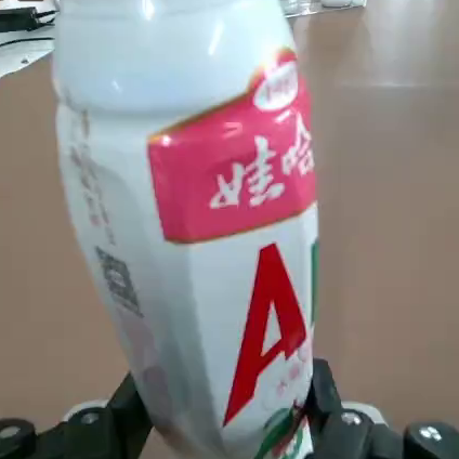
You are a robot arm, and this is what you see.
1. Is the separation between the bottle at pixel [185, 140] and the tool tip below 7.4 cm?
No
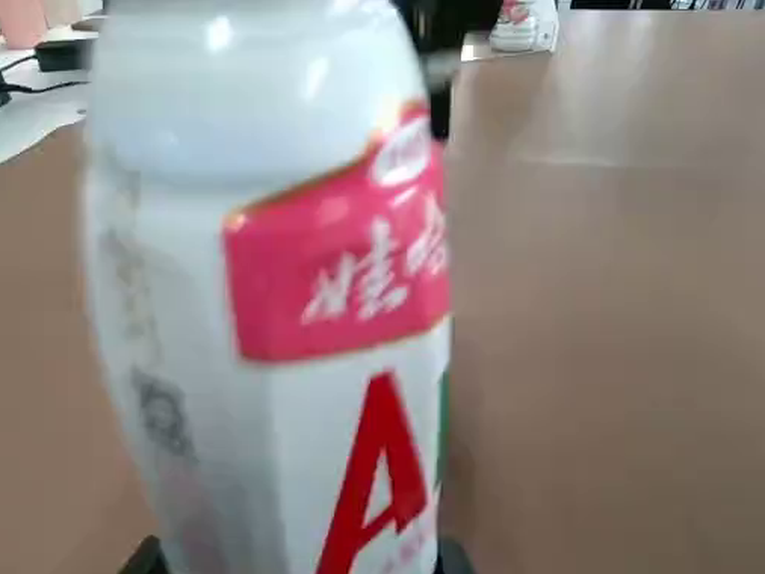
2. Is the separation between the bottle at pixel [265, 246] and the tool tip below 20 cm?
Yes
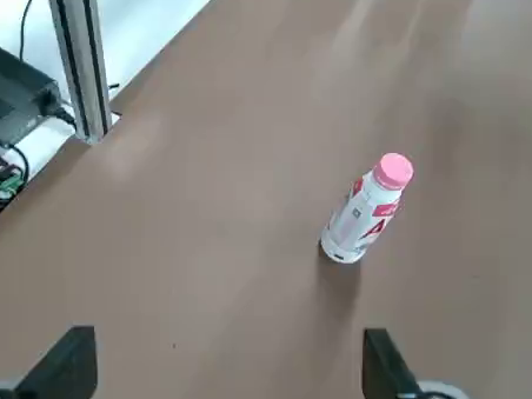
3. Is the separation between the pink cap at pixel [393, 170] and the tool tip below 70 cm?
Yes
